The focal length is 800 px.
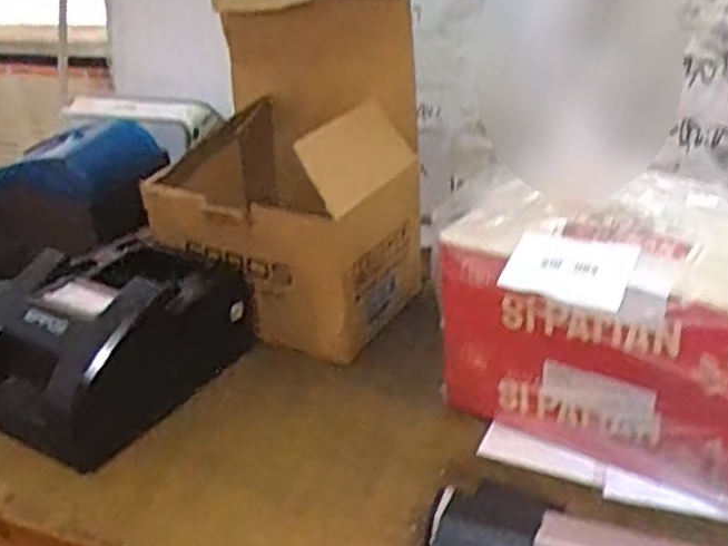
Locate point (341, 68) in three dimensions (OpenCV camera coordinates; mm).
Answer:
(-17, -149, 583)

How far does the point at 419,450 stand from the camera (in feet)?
1.506

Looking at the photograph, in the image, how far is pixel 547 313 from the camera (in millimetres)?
410

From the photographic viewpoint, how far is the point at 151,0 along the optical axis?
87.8cm

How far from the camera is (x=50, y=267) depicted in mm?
506

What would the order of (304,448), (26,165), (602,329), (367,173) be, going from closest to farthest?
1. (602,329)
2. (304,448)
3. (367,173)
4. (26,165)

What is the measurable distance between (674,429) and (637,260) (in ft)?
0.299

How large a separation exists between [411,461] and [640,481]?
123 millimetres

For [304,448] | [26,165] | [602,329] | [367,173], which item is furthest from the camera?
[26,165]

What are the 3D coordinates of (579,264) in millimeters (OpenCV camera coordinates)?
(105, -4, 392)

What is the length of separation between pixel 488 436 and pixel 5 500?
0.885 feet

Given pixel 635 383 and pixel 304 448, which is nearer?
pixel 635 383

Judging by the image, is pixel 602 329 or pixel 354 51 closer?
pixel 602 329

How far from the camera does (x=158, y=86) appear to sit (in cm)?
92.3

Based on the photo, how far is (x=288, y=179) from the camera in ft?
2.118

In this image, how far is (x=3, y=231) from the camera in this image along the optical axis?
2.140 ft

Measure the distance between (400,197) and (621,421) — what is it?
215 mm

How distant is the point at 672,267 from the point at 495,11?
12.82 inches

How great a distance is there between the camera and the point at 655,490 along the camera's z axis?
423 millimetres

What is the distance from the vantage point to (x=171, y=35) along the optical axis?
3.005 feet

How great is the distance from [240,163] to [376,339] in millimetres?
184

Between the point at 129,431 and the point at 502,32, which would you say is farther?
the point at 502,32

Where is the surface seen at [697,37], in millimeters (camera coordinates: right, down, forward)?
(243, -172, 585)
